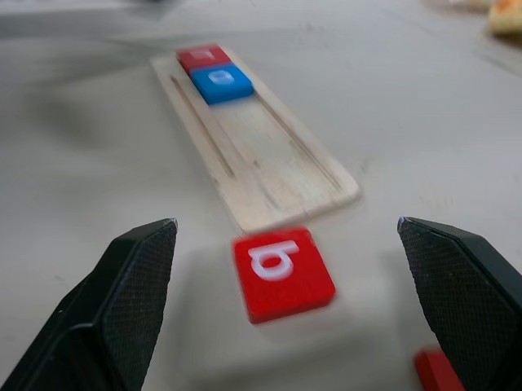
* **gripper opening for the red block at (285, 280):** 2.9cm
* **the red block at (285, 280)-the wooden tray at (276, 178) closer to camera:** The red block
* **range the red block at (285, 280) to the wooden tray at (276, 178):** 5.5cm
